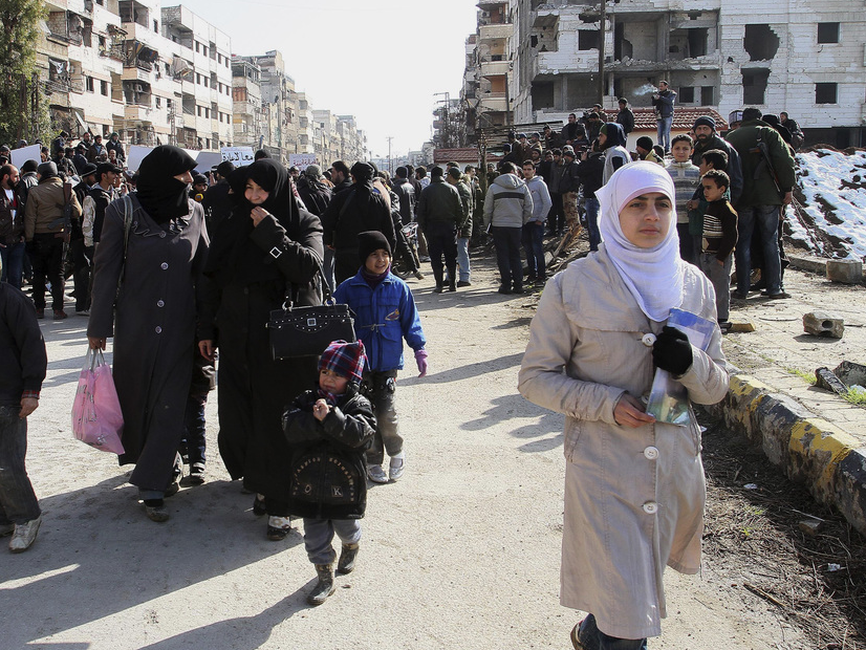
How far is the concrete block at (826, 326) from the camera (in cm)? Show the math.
Edge pixels: (803, 321), (844, 325)
Real size ≈ 36.2 cm
Apparent size = √((844 − 803)² + (325 − 321)²) = 41 px
Focal length ≈ 780 px
Depth = focal length × real size ÷ apparent size = 780 × 36.2 ÷ 41 = 688.7 cm
